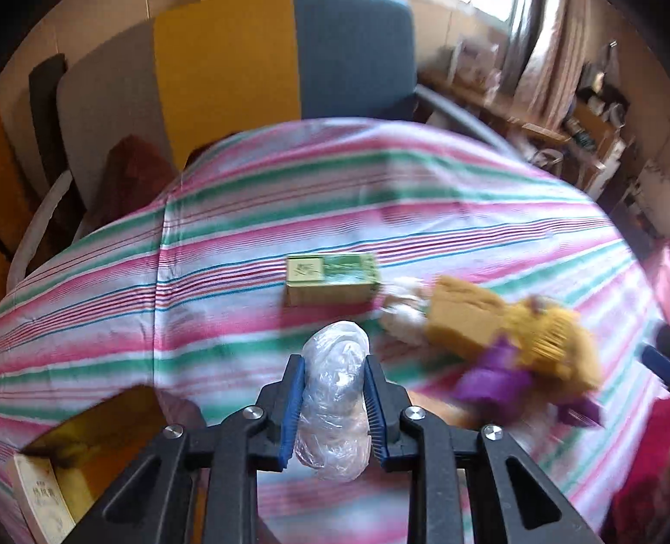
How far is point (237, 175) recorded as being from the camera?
0.879ft

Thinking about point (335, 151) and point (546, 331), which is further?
point (335, 151)

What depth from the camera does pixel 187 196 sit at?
26.5 cm

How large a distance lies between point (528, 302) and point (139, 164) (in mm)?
778

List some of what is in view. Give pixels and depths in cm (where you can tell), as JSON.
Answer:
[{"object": "purple packet", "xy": [494, 381], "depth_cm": 14.1}, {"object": "open brown box", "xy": [93, 439]}, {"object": "white wad", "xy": [404, 319], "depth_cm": 18.5}, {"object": "green carton", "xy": [332, 278], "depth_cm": 19.4}, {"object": "striped cloth", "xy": [235, 258], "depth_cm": 23.3}, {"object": "small white carton", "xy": [41, 504]}]

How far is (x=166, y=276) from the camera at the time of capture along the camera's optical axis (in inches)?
8.64

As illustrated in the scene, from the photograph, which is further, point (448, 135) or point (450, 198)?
point (448, 135)

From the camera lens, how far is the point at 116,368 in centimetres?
16.2

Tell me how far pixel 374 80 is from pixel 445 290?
0.723 m

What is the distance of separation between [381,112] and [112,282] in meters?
0.799

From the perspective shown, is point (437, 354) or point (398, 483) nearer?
point (398, 483)

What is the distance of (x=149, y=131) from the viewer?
52.3cm

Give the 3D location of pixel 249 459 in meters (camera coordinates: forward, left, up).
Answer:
(0.055, 0.023, -0.050)

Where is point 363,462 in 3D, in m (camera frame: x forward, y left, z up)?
(0.103, -0.014, -0.091)

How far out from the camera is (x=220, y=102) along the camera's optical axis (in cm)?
55.5

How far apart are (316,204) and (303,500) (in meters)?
0.263

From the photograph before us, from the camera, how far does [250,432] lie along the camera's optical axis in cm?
6.5

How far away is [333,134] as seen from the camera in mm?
292
